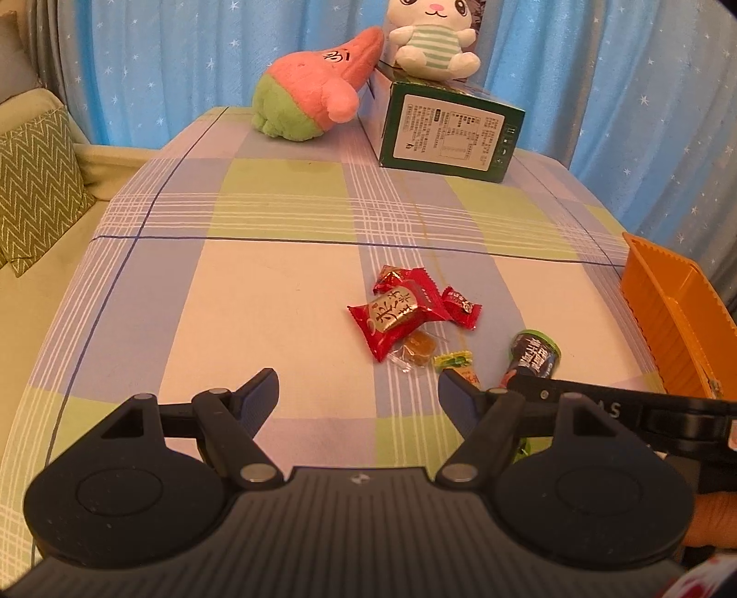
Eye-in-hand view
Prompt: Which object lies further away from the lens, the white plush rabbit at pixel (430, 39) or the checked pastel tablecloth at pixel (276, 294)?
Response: The white plush rabbit is the farther one.

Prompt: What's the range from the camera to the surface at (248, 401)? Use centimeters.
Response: The depth is 10.2 centimeters.

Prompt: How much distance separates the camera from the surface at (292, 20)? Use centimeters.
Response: The camera is 60.0 centimeters from the surface at (292, 20).

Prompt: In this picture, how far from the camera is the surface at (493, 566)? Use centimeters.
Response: It's 3.6 centimeters away.

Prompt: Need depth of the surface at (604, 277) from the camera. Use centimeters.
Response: The camera is 37.1 centimeters from the surface at (604, 277).

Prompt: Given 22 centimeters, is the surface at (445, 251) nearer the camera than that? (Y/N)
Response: N

